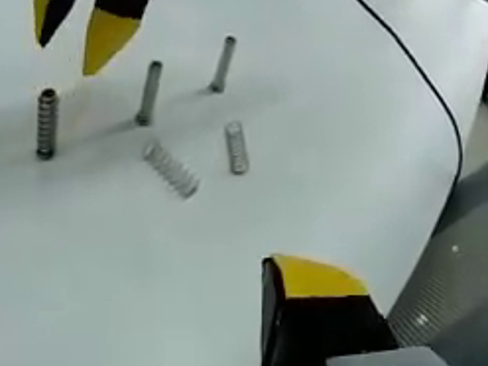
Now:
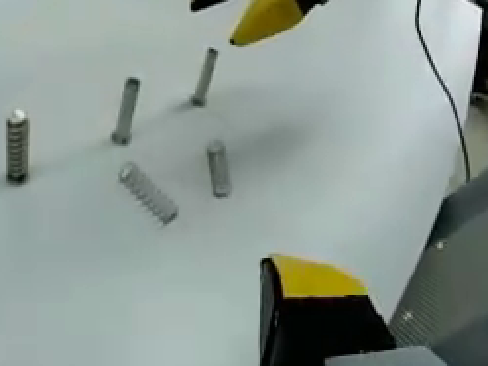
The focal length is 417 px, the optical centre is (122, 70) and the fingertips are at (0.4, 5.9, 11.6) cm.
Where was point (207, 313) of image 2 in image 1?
[218, 294]
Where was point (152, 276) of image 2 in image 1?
[172, 247]
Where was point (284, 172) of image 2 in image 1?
[300, 151]
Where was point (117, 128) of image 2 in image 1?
[140, 110]
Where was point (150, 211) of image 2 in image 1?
[171, 186]
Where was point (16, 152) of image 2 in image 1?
[46, 127]
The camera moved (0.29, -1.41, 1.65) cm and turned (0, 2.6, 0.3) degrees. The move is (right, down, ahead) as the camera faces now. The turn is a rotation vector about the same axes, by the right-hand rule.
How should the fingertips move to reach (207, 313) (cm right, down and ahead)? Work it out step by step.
In image 1: (218, 294)
Lens distortion: too large to triangulate
Depth ≈ 21.7 cm
Right of the camera ≈ 5.1 cm
Down from the camera ≈ 14.7 cm
From the fingertips = (right, down, depth) - fingertips = (5.1, 14.7, 21.7) - (0.4, 5.9, 11.6) = (4.7, 8.8, 10.1) cm
Would the fingertips close on that exact spot? no
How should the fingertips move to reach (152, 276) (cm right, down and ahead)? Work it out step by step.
In image 1: (172, 247)
Lens distortion: too large to triangulate
Depth ≈ 23.7 cm
Right of the camera ≈ 1.9 cm
Down from the camera ≈ 12.9 cm
From the fingertips = (right, down, depth) - fingertips = (1.9, 12.9, 23.7) - (0.4, 5.9, 11.6) = (1.5, 7.0, 12.1) cm
Would the fingertips close on that exact spot? no
